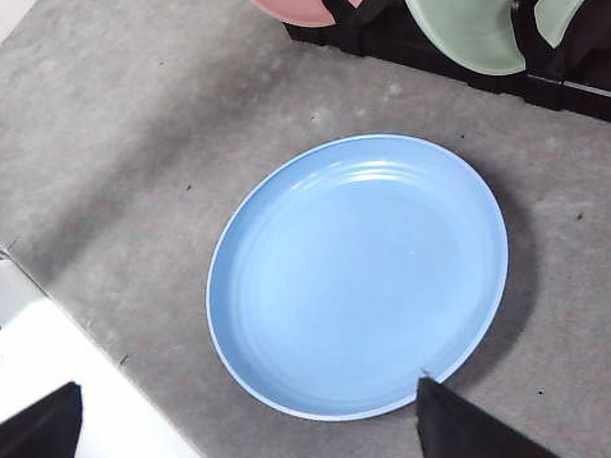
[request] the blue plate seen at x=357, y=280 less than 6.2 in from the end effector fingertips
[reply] No.
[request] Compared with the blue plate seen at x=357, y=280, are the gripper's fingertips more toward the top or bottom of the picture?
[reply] Bottom.
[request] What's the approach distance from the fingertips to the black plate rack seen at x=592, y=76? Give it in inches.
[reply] 10.8 in.
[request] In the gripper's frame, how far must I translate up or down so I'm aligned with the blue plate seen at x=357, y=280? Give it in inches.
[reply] Down 3.1 in.
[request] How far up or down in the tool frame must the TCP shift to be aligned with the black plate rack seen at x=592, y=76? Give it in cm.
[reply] Up 4.9 cm.
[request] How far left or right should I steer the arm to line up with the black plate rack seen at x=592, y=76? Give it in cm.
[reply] Right 21.4 cm.
